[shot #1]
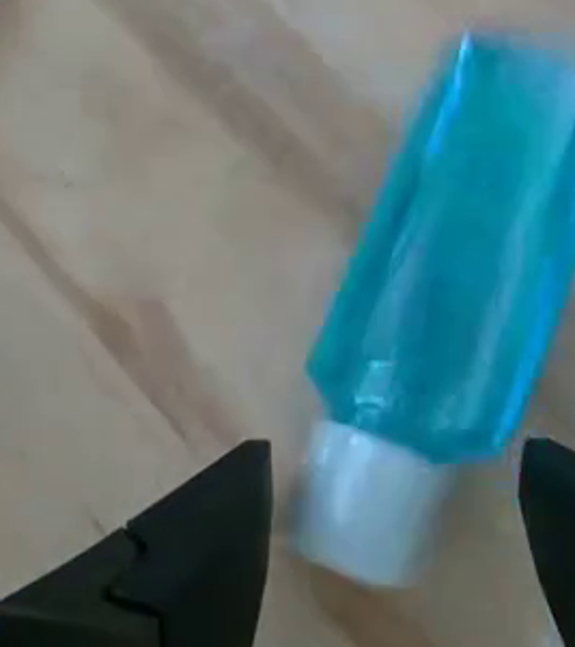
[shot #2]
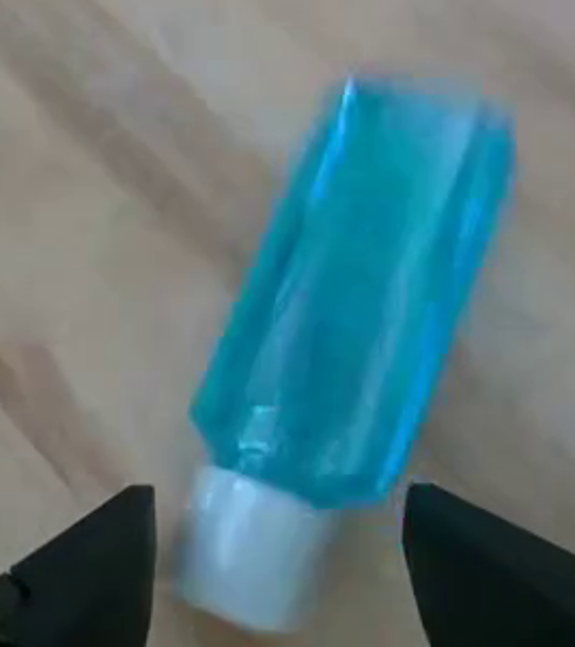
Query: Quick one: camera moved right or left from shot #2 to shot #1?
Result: Left
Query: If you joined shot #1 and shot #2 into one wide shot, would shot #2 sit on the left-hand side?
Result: No
